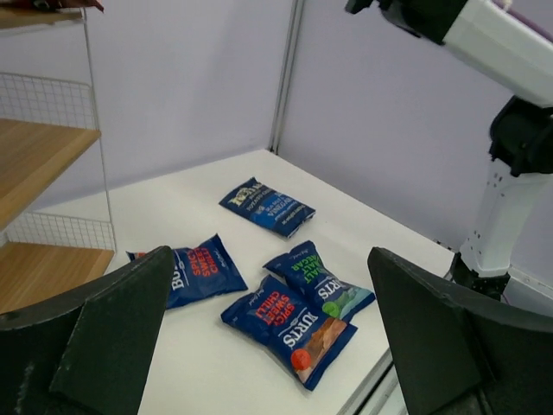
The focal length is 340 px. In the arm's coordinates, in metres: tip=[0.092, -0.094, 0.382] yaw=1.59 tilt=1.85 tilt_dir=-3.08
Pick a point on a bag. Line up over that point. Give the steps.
Bag: pixel (302, 336)
Spot straight below the gripper: below the image
Error right in the image ≈ 0.098 m
Error up in the image ≈ 0.217 m
Image right, in the arm's axes = (cos(yaw), sin(yaw)) = (cos(1.59), sin(1.59)) = (-0.019, 1.000)
Image up, in the arm's axes = (-sin(yaw), cos(yaw)) = (-1.000, -0.019)
Move = error right × image right + error up × image up = 0.098 × (-0.019, 1.000) + 0.217 × (-1.000, -0.019) = (-0.219, 0.094) m
New position = tip + move = (0.092, -0.094) + (-0.219, 0.094) = (-0.127, 0.000) m
Length of the move = √((-0.219)² + 0.094²) = 0.238 m
Already lined up (within 0.02 m)? 0.238 ≥ 0.02, so no
